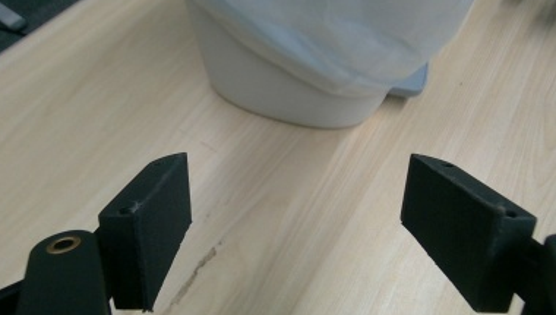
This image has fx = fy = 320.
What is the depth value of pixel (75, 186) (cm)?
About 27.3 cm
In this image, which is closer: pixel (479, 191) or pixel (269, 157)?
Pixel (479, 191)
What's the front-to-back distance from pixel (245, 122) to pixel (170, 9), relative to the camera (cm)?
About 7.8 cm
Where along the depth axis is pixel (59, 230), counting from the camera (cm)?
About 25.5 cm
